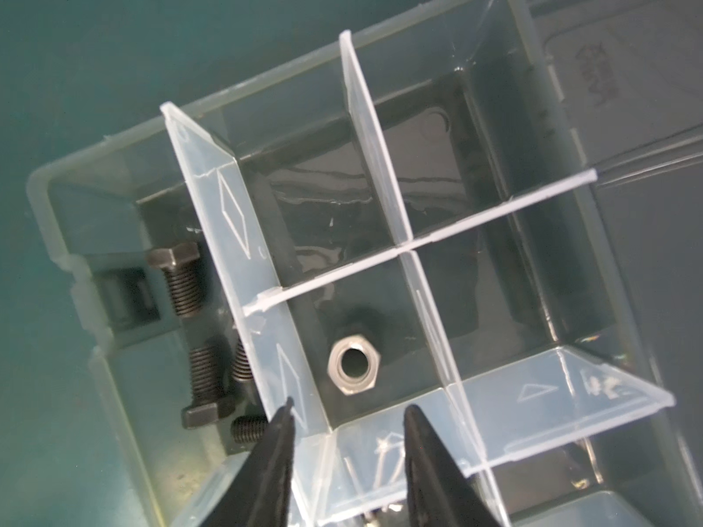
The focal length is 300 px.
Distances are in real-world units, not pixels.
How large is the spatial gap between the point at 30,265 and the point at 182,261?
0.341ft

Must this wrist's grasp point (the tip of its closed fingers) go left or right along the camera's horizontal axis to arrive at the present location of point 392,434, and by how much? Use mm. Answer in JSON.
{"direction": "right", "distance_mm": 21}

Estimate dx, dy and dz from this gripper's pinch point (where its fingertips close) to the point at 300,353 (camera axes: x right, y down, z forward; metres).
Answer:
(-0.022, -0.005, 0.057)

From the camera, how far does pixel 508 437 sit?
0.108m

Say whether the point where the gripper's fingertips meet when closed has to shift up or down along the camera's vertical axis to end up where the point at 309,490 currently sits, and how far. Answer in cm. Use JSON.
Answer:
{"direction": "down", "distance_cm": 3.0}

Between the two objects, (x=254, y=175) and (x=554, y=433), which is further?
(x=254, y=175)

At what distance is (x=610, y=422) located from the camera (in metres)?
0.100

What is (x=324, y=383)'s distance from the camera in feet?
0.519

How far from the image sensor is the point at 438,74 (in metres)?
0.150

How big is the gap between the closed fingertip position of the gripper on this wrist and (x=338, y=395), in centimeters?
6.5

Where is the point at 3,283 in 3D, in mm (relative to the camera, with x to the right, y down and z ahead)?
(-200, 11, 165)

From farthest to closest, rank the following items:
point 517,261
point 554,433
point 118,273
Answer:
point 517,261
point 118,273
point 554,433

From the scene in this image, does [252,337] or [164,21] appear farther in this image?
[164,21]

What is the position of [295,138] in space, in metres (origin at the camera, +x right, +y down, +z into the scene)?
(-0.029, -0.061, 0.153)

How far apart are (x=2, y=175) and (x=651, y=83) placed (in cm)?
35.3

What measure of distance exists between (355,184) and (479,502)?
0.126m

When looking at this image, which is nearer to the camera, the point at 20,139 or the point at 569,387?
the point at 569,387

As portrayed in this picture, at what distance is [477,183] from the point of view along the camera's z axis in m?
0.152

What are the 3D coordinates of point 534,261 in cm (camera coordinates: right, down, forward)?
(9.2, -0.1, 15.2)

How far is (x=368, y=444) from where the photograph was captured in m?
0.133

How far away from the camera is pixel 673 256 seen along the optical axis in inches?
6.04

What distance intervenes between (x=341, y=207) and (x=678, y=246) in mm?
170

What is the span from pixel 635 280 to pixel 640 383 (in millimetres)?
68

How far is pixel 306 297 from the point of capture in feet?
0.514

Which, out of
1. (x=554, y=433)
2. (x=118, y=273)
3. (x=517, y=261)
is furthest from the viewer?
(x=517, y=261)

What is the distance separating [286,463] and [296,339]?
72mm

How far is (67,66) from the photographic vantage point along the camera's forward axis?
0.161 meters
